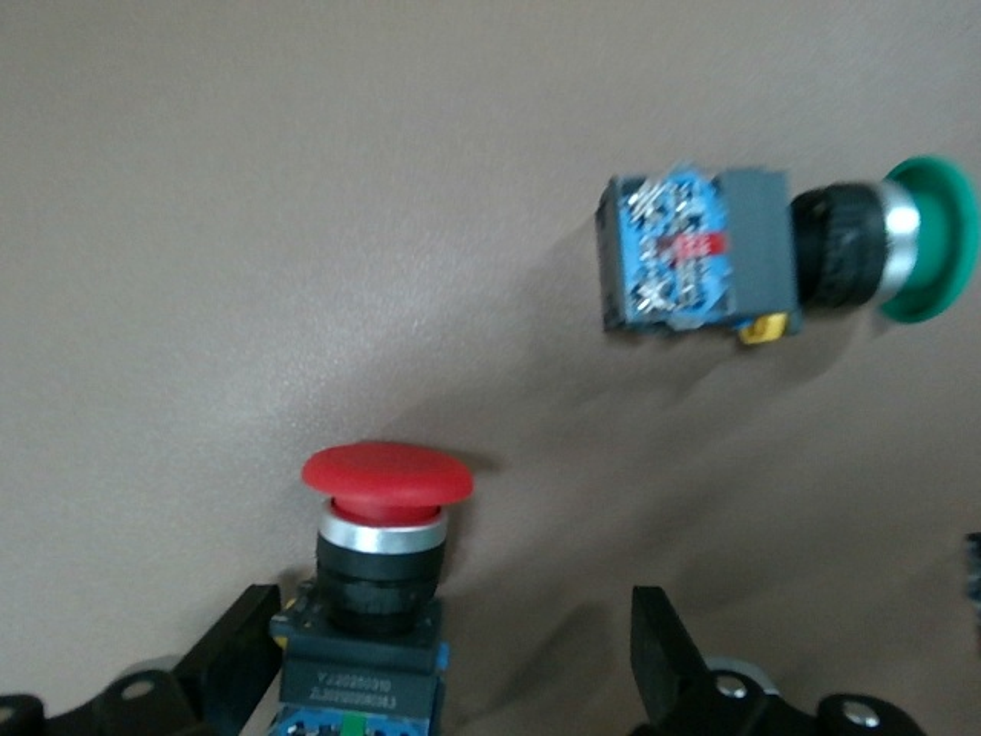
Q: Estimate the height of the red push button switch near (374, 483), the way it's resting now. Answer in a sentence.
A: It stands 2.5 cm high.
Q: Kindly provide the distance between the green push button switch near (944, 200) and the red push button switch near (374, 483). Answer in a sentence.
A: The distance is about 14.2 cm.
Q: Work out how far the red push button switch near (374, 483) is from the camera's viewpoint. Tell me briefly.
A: Approximately 13.1 cm.
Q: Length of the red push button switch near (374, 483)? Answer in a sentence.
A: My estimate is 3.7 cm.
